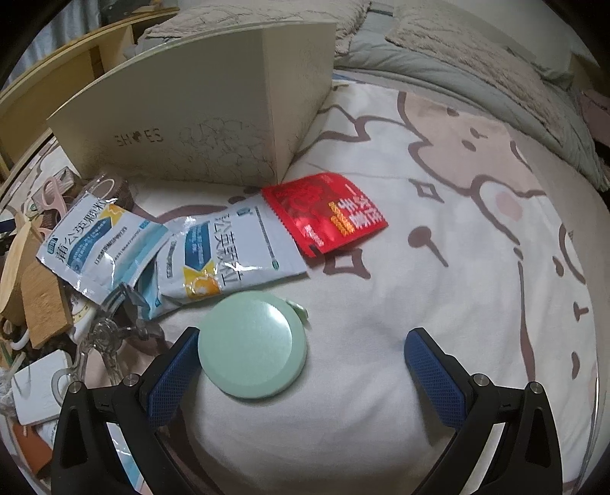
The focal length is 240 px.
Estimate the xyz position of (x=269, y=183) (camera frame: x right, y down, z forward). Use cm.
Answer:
(-2.7, -5.7, 16.4)

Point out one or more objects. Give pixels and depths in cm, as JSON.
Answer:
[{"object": "cream cardboard shoebox", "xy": [198, 118], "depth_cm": 11.9}, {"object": "red glove packet", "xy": [327, 211], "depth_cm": 14.4}, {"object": "round mint-green case", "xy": [252, 344], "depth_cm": 9.5}]

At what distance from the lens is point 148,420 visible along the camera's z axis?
4.8 centimetres

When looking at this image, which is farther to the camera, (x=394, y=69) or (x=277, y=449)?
(x=394, y=69)

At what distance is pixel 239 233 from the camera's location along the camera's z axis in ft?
0.426

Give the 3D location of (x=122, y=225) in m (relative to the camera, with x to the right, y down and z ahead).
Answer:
(-0.117, -0.023, 0.114)

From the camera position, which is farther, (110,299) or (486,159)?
(486,159)

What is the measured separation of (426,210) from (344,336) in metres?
0.116

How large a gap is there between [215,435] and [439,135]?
0.362 m

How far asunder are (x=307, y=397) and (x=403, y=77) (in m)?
0.720

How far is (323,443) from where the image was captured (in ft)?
0.262

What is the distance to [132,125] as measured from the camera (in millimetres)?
123

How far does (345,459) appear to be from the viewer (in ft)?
0.247

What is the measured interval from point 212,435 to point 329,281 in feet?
0.321

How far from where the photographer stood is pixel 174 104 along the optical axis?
109mm

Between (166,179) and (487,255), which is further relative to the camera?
(166,179)

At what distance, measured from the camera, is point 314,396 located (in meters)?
0.091

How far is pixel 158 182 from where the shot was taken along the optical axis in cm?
16.9
